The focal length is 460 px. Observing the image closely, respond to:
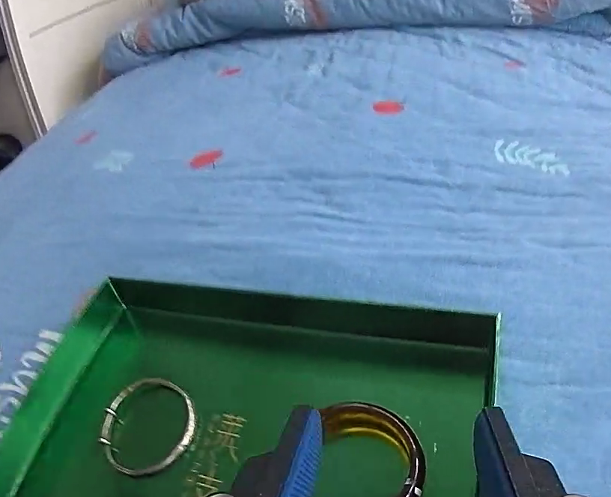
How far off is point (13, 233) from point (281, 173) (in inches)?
15.76

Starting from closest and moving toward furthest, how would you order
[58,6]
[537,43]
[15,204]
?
[15,204] < [537,43] < [58,6]

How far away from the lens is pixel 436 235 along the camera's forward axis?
0.38 metres

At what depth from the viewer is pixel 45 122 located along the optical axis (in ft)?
4.37

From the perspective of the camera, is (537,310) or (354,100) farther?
(354,100)

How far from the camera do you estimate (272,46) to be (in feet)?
3.39

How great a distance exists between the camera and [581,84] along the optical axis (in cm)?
63.9

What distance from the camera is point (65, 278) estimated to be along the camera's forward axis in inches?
17.00

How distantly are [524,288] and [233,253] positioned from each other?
0.797 feet

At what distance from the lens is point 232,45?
3.780 ft

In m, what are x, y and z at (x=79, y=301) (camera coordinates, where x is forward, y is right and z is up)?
(0.396, -0.214, -0.043)

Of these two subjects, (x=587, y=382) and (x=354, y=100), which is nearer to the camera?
(x=587, y=382)

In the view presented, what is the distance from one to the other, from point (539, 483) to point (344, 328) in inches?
8.82

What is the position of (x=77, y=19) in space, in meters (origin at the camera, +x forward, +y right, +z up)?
(1.376, -0.858, 0.828)

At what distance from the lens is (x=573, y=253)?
0.33 metres

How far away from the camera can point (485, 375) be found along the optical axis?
0.25 metres

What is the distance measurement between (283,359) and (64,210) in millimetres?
433

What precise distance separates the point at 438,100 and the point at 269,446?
0.54m

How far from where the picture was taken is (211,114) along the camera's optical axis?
71.4cm

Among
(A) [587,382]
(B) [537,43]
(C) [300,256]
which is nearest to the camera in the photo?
(A) [587,382]

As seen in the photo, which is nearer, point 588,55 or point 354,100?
point 354,100

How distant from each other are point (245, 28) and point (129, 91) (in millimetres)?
349

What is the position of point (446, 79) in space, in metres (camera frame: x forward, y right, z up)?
(0.683, 0.215, 0.277)
